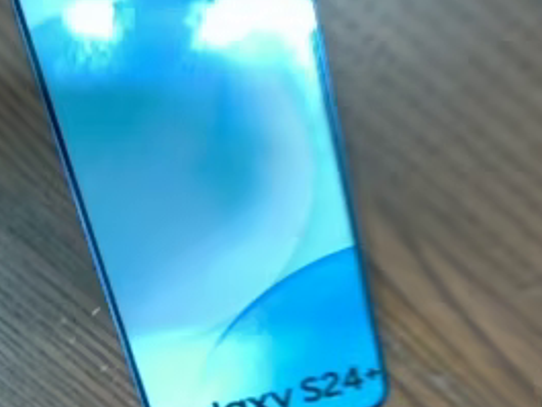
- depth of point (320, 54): 17.9 cm.
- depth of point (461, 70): 19.6 cm.
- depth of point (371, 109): 19.5 cm.
